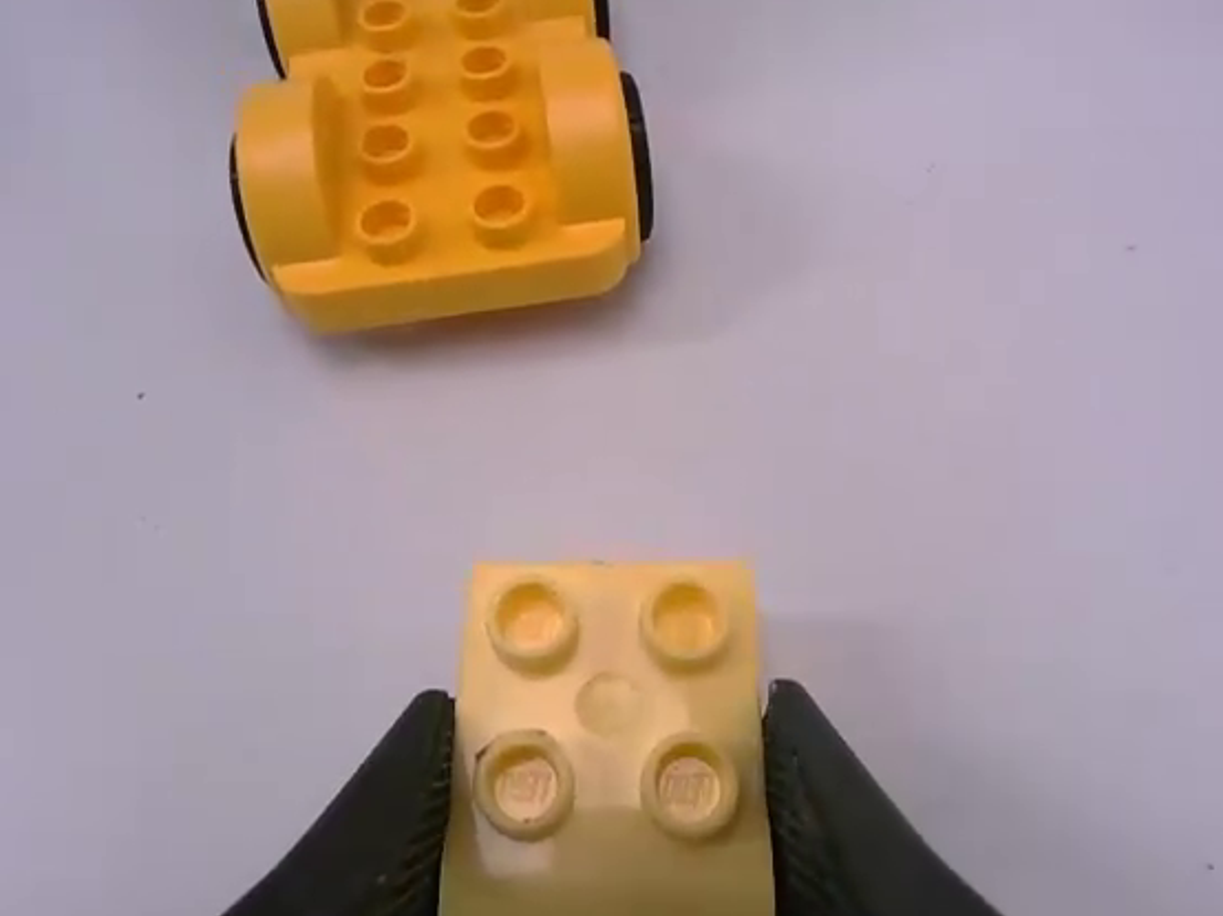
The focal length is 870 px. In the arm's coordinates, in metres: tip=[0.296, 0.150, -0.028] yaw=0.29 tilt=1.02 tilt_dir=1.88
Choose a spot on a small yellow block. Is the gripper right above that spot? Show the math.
Small yellow block: at (608, 861)
Spot straight below the gripper: (605, 738)
Offset right in the picture: about 0.000 m
Offset up in the picture: about -0.014 m
Picture right, in the arm's axes = (cos(yaw), sin(yaw)) = (cos(0.29), sin(0.29)) = (0.958, 0.286)
Picture up, in the arm's axes = (-sin(yaw), cos(yaw)) = (-0.286, 0.958)
Move = offset right * picture right + offset up * picture up = 0.000 * (0.958, 0.286) + (-0.014) * (-0.286, 0.958) = (0.004, -0.013) m
Goal = tip + move = (0.296, 0.150) + (0.004, -0.013) = (0.300, 0.137) m
Distance to move = sqrt(0.004^2 + (-0.013)^2) = 0.014 m
Lined up (within 0.02 m)? 0.014 < 0.02, so yes
